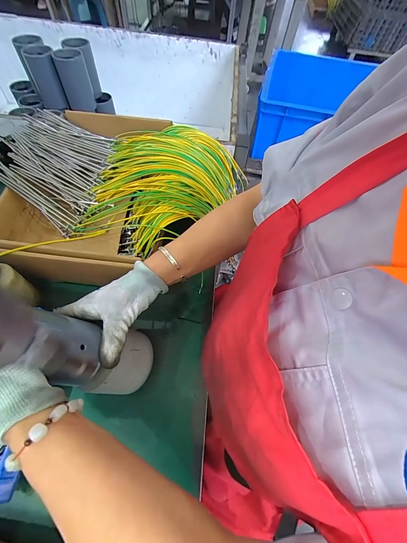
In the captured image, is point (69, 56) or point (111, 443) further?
point (69, 56)

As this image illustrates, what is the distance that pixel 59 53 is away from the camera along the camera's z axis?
2.147ft

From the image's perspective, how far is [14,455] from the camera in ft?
0.58

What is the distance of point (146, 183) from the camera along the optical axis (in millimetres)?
456

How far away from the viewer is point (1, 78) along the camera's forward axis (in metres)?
1.04

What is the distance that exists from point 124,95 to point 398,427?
4.371ft

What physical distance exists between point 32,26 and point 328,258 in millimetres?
1429

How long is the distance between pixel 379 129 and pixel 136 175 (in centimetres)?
39.5

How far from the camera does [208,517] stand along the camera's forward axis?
0.20 metres

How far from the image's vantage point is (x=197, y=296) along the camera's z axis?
45.5cm

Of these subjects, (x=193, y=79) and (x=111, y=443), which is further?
(x=193, y=79)

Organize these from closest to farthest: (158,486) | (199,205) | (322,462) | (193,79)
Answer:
(322,462), (158,486), (199,205), (193,79)

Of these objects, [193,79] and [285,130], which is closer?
[285,130]

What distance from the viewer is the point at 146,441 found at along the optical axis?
0.33 m

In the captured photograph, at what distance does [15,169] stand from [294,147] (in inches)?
18.65

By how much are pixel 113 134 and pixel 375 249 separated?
58.3 centimetres

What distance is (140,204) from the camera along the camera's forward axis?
0.43m

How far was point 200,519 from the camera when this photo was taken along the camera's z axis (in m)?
0.19

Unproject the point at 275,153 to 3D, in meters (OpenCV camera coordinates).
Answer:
(0.092, -0.150, 0.316)

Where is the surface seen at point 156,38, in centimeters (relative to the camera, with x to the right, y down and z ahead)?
(-16.6, -82.3, 87.8)

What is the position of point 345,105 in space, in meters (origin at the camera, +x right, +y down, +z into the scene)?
(0.117, -0.137, 0.204)

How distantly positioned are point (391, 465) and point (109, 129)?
66.4 centimetres

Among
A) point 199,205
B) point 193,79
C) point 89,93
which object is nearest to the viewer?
point 199,205
